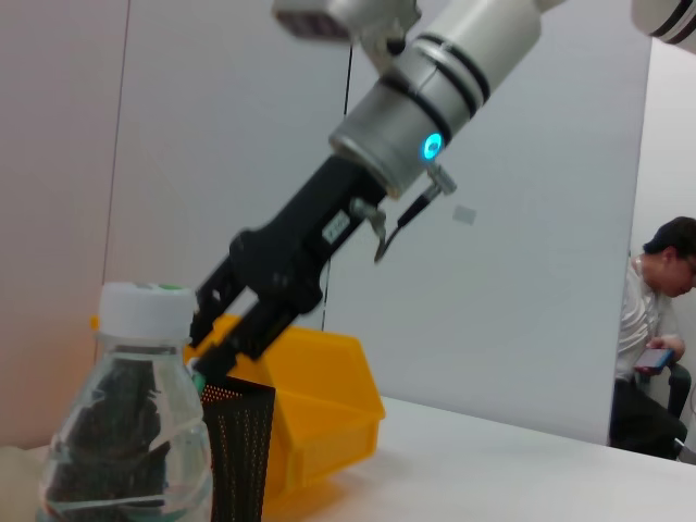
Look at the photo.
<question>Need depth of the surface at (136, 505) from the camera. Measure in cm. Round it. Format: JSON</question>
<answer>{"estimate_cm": 21}</answer>
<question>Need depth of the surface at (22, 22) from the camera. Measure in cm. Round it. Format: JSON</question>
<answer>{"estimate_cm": 55}</answer>
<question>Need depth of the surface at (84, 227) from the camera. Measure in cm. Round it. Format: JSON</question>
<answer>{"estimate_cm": 62}</answer>
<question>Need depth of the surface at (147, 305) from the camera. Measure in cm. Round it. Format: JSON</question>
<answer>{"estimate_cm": 23}</answer>
